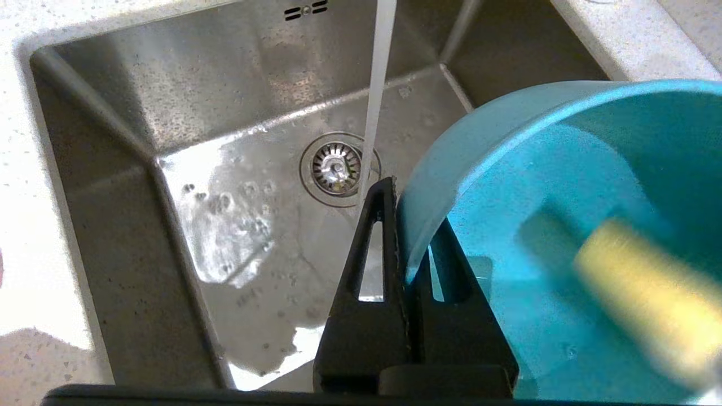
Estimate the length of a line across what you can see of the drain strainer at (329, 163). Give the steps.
Actual span: about 10.7 cm
Opposite edges: (327, 204), (332, 132)
Span in the image = sqrt((332 - 327)^2 + (204 - 132)^2) = 72 px
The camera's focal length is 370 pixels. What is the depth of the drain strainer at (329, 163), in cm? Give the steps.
Distance = focal length * actual span / span in the image = 370 * 10.7 / 72 = 55.0 cm
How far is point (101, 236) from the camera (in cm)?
29.1
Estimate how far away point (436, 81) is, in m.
0.566
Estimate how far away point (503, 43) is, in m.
0.446
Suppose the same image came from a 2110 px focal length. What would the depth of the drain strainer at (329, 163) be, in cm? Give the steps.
Distance = focal length * actual span / span in the image = 2110 * 10.7 / 72 = 313.6 cm
